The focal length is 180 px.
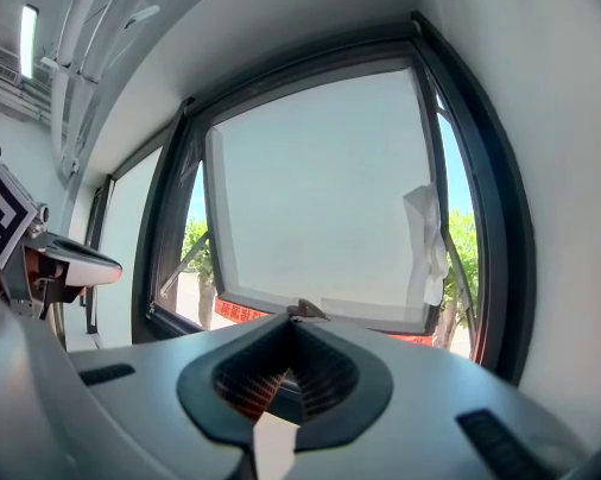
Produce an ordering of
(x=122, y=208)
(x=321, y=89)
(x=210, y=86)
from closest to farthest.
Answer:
(x=321, y=89) → (x=210, y=86) → (x=122, y=208)

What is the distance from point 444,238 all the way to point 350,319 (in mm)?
360

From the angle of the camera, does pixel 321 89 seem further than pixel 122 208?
No

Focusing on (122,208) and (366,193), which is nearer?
(366,193)

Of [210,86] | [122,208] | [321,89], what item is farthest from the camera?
[122,208]

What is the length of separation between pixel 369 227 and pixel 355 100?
37.3 cm

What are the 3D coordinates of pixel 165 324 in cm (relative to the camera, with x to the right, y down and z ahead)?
(-40.6, 27.1, 44.6)

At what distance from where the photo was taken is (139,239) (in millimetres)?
492

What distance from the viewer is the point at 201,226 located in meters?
0.68

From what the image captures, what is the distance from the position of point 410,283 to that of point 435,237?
0.555 feet

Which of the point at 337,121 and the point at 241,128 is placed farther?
the point at 241,128

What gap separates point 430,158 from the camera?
0.38m

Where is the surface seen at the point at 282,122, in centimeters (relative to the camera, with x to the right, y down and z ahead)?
(-5.8, -38.8, 52.1)

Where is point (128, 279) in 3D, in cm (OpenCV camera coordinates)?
(-118.4, 31.0, 94.2)

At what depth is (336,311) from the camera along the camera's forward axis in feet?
1.87

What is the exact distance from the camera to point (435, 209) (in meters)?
0.35

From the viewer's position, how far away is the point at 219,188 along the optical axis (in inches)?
26.41

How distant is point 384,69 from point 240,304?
965mm

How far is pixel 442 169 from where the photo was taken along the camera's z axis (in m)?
0.35

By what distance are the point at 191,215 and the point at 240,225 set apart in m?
0.22

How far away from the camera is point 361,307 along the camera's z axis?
0.53 meters

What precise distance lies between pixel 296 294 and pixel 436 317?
1.434 ft

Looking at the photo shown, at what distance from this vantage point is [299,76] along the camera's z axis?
1.300 feet
